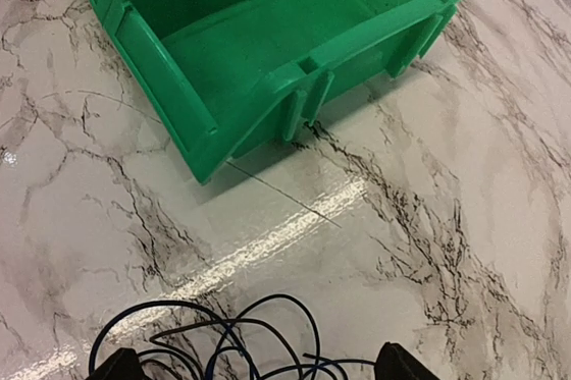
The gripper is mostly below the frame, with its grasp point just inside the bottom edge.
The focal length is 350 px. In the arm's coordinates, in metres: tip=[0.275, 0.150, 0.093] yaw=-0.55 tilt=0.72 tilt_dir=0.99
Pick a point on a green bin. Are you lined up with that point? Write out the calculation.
Green bin: at (237, 56)
Going straight down, the gripper lands at: (254, 332)
Error right in the image ~ -0.009 m
Error up in the image ~ 0.164 m
Image right, in the arm's axes = (cos(yaw), sin(yaw)) = (cos(-0.55), sin(-0.55)) = (0.853, -0.523)
Image up, in the arm's axes = (-sin(yaw), cos(yaw)) = (0.523, 0.853)
Move = error right * image right + error up * image up = -0.009 * (0.853, -0.523) + 0.164 * (0.523, 0.853) = (0.078, 0.145) m
Goal = tip + move = (0.275, 0.150) + (0.078, 0.145) = (0.353, 0.295) m
Length of the move = sqrt(0.078**2 + 0.145**2) = 0.165 m
Lined up (within 0.02 m)? 0.165 >= 0.02, so no
